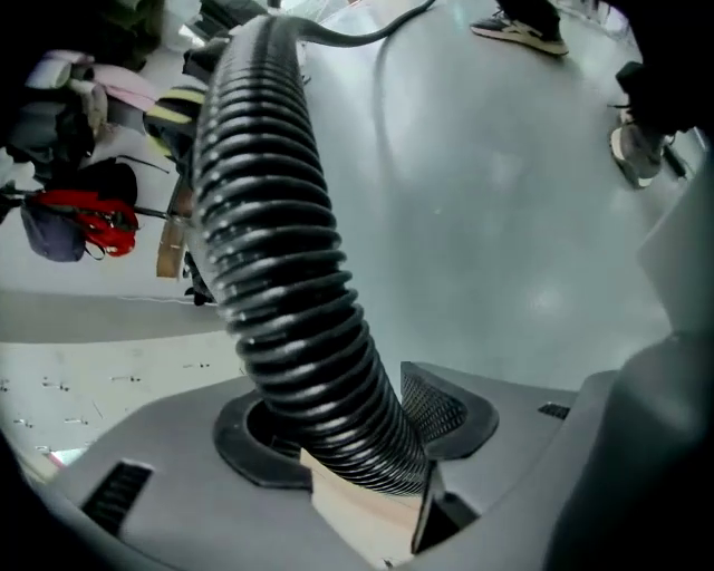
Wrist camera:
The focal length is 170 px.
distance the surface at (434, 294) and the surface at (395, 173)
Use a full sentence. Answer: The surface at (434, 294) and the surface at (395, 173) are 0.204 m apart.
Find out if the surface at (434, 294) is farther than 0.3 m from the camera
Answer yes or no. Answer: no
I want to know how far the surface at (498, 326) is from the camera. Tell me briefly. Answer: The depth at the surface at (498, 326) is 0.175 m.
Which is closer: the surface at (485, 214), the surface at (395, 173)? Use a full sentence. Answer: Of the surface at (485, 214) and the surface at (395, 173), the one in front from the camera's view is the surface at (485, 214).
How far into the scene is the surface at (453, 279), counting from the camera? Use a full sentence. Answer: In camera coordinates, the surface at (453, 279) has a depth of 0.205 m.
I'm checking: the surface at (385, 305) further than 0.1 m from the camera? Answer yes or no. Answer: yes
